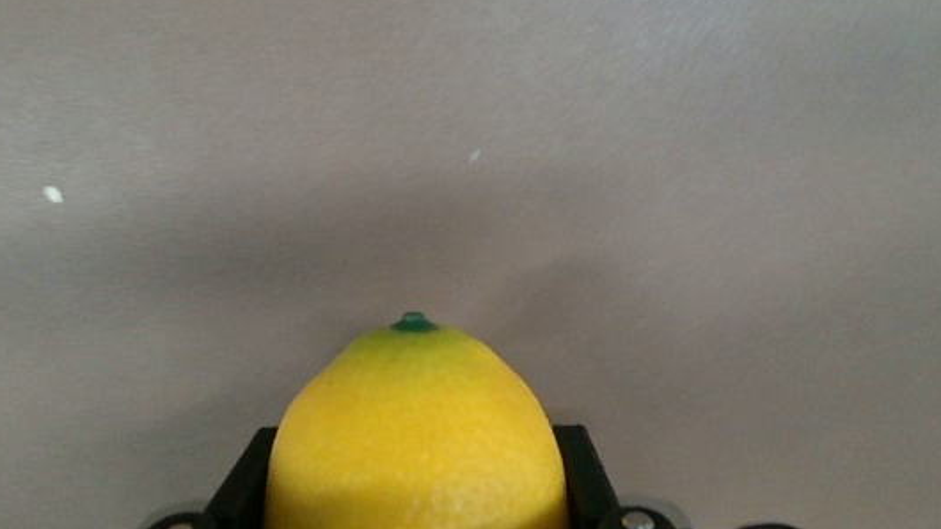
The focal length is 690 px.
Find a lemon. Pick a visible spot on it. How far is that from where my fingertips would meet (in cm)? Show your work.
Where the fingertips would meet: at (422, 455), depth ≈ 16.4 cm
Lemon: at (418, 481), depth ≈ 11.7 cm
Ahead = object depth - fingertip depth = 11.7 - 16.4 = -4.7 cm
Right of the fingertips ≈ 0.2 cm
Down from the fingertips ≈ -1.2 cm
Total distance = √(ahead² + right² + down²) = √((-4.7)² + 0.2² + (-1.2)²) = 4.9 cm
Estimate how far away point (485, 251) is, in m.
0.187
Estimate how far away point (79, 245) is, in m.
0.188
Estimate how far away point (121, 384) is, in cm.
19.3
